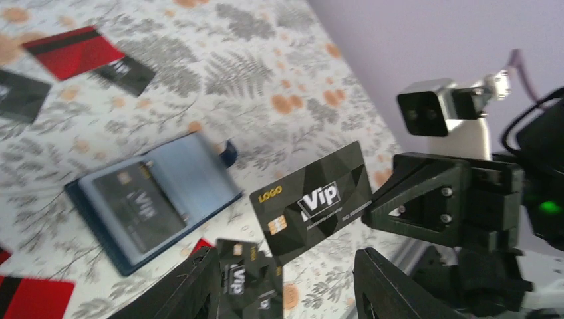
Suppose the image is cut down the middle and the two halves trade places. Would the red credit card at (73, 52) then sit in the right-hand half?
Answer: yes
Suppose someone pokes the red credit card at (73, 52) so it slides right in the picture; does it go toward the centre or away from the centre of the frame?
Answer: toward the centre
